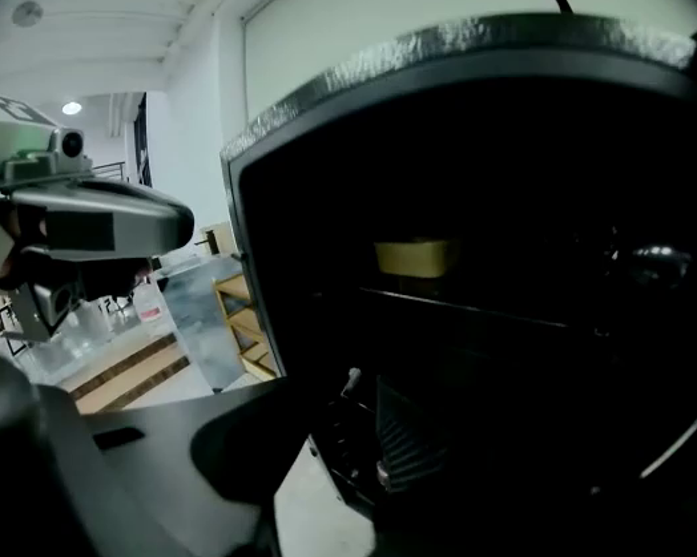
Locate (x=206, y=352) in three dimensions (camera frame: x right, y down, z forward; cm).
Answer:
(-87.2, 46.3, 104.5)

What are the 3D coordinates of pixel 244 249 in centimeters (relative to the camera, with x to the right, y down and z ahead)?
(-10.3, -2.9, 18.4)

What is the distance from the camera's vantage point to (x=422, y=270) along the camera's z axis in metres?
0.248

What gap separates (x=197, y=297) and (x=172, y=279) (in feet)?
0.578

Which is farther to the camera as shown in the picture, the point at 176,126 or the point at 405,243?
the point at 176,126

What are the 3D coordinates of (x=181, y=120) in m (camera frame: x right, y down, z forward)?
(-1.497, -1.443, 1.203)

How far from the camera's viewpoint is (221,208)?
3.997 ft

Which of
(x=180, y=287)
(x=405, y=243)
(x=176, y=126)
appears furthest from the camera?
(x=176, y=126)

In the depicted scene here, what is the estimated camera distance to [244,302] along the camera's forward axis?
1242mm

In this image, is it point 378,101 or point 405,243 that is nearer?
point 378,101

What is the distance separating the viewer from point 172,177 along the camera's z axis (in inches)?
63.47

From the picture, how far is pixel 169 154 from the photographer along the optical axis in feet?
4.975

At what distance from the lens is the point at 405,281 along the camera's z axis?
0.257 meters

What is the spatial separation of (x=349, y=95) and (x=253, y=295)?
0.197 meters

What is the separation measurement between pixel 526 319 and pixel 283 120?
246mm

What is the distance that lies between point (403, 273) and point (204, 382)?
1663 mm

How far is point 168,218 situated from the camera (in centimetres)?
7.3

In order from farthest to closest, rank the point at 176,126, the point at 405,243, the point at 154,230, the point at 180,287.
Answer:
the point at 176,126 → the point at 180,287 → the point at 405,243 → the point at 154,230

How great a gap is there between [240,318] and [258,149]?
47.64 inches

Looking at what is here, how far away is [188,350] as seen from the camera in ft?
3.198

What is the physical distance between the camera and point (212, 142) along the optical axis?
1.052m

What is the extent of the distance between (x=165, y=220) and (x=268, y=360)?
1.473m
